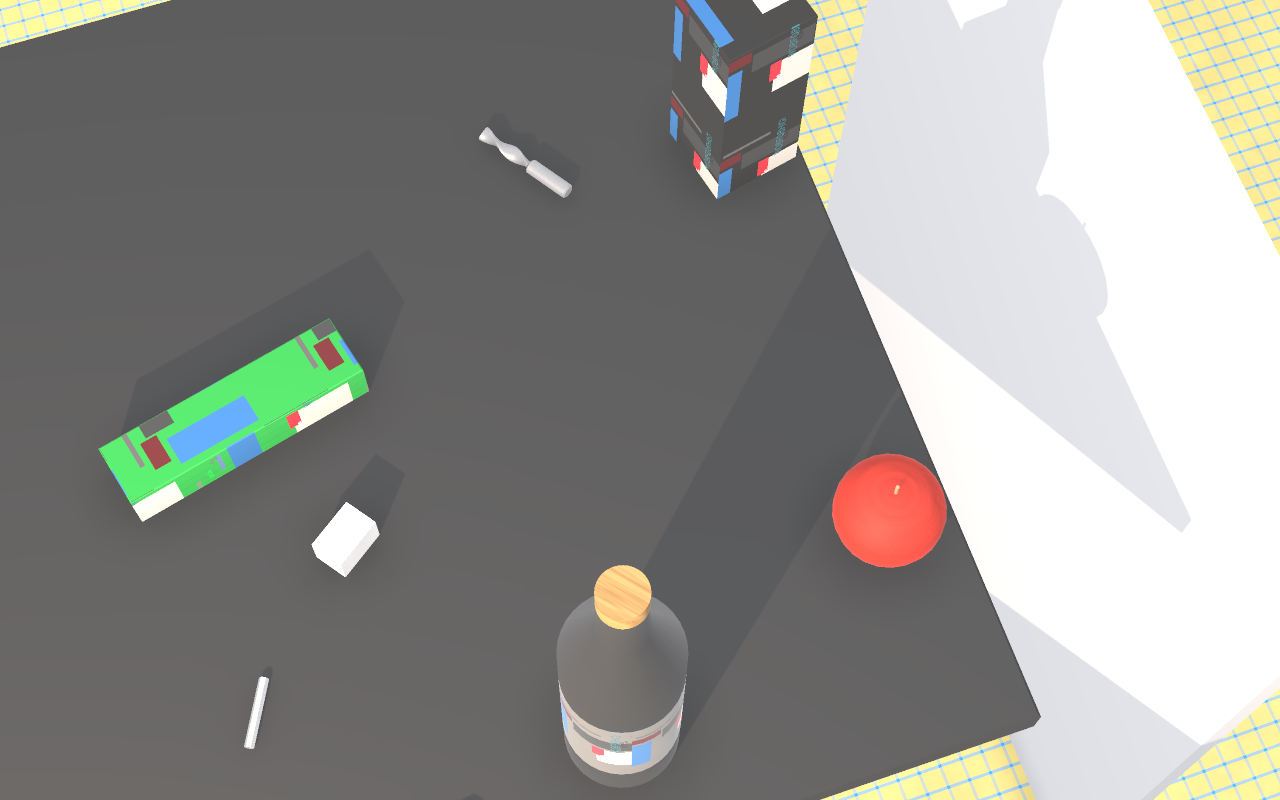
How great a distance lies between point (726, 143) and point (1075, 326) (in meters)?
0.390

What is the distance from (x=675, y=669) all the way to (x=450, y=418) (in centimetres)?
34.1

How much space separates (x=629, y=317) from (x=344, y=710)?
342 millimetres

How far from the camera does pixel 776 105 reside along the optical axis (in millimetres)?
1440

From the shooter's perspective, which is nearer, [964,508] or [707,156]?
[707,156]

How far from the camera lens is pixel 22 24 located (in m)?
2.600

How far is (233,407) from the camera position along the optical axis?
1.411m

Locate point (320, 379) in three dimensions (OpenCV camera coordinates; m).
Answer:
(-0.218, -0.014, 1.420)

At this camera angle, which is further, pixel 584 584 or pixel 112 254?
pixel 112 254

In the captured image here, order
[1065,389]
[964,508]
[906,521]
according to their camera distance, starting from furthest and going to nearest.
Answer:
[964,508], [1065,389], [906,521]

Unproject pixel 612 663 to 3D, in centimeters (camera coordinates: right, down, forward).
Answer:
(-1.5, 14.5, 114.7)

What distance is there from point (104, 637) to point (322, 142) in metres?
0.398

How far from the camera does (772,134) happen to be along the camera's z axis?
4.846 feet

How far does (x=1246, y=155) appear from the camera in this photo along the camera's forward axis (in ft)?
8.348

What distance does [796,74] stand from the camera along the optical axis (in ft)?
4.648

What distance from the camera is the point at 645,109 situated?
1.548 metres

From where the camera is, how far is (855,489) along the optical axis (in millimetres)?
1367
